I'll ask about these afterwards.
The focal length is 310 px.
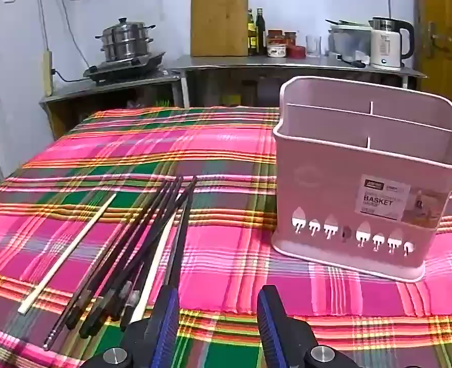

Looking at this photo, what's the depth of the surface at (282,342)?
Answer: 0.079 metres.
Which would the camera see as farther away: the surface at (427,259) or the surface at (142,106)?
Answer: The surface at (142,106).
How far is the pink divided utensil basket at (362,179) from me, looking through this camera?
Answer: 0.211 metres.
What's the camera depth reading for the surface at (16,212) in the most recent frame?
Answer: 0.366 metres.
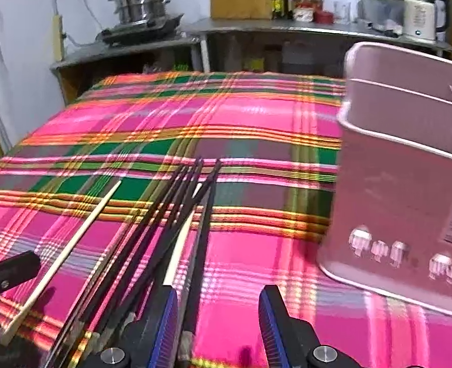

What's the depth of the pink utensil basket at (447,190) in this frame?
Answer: 0.129 metres.
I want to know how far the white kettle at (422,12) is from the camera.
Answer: 0.925 metres.
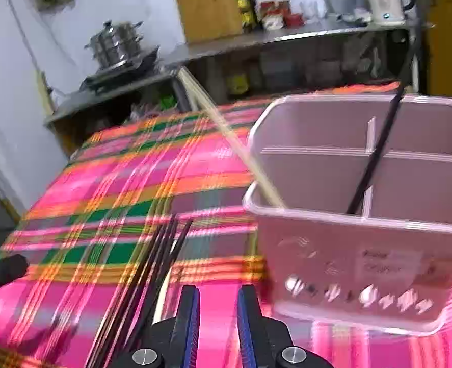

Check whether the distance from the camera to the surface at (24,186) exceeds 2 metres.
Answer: Nope.
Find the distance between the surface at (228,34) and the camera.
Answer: 1.468 metres.
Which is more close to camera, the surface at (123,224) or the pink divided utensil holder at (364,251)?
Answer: The pink divided utensil holder at (364,251).
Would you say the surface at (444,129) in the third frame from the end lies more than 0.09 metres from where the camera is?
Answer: Yep.
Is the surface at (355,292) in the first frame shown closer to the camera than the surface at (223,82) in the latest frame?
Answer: Yep.
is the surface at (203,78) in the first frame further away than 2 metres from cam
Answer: Nope.
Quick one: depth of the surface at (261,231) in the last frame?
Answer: 0.193 metres.
